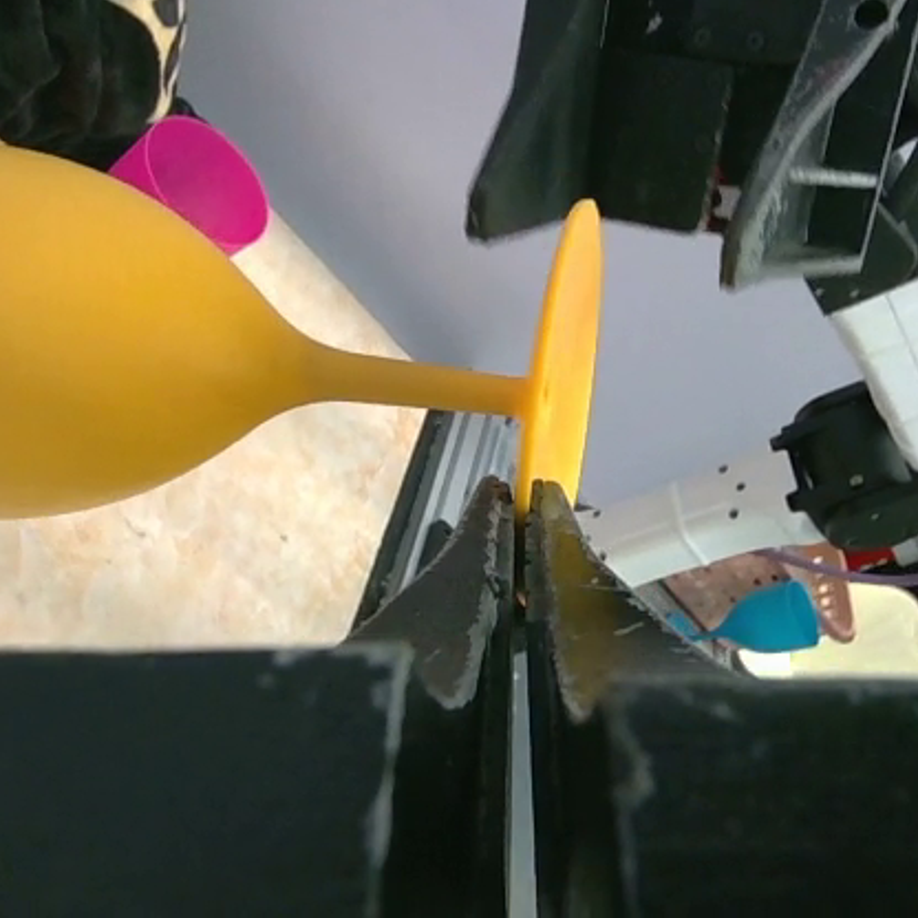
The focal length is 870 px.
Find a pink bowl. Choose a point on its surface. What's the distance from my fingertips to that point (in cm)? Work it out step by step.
Where the fingertips would meet: pixel (524, 501), depth ≈ 14.9 cm
Pink bowl: pixel (182, 162), depth ≈ 50.2 cm
Ahead = object depth − fingertip depth = 50.2 − 14.9 = 35.3 cm
Right of the fingertips ≈ -19.8 cm
Down from the fingertips ≈ -15.2 cm
Distance = √(ahead² + right² + down²) = √(35.3² + (-19.8)² + (-15.2)²) = 43.2 cm
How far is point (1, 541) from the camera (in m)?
0.48
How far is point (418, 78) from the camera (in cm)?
75.9
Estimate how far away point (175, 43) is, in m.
0.60
